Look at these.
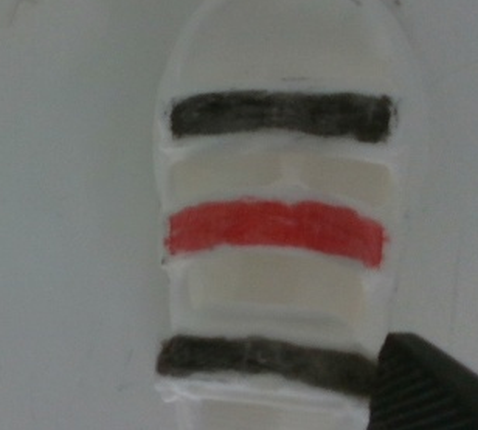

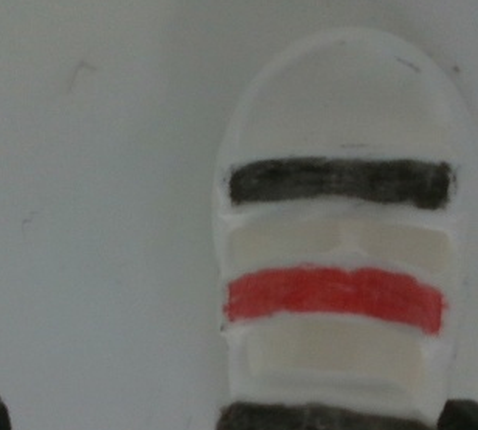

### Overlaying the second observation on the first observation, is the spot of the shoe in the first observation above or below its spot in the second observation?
above

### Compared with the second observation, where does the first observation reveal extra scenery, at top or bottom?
bottom

